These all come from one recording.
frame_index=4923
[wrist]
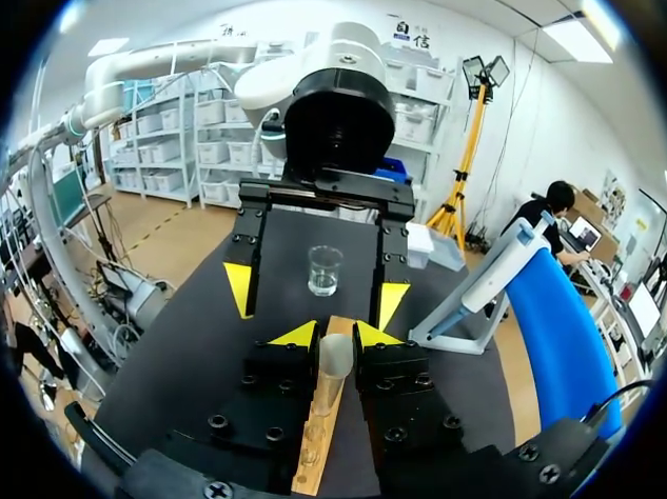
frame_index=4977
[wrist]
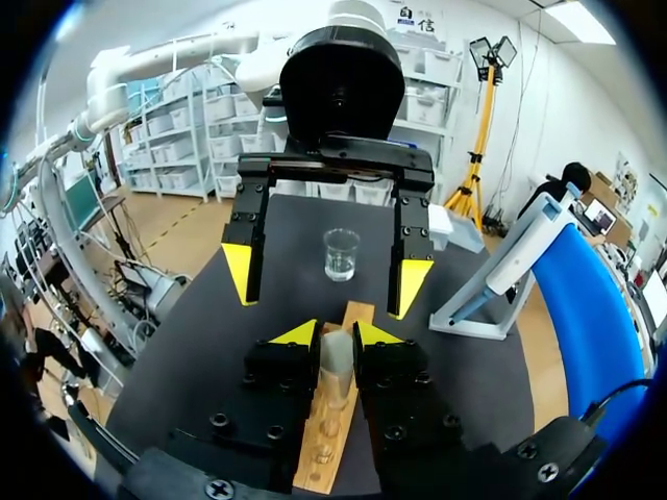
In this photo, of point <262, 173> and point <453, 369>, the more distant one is point <453, 369>.
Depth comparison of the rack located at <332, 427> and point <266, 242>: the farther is point <266, 242>.
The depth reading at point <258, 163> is 0.13m.
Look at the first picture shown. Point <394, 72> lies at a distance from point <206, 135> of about 2.21m.
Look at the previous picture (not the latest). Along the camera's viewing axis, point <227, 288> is 0.42m out.
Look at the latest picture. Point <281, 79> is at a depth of 0.09m.
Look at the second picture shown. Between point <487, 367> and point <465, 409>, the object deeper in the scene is point <487, 367>.
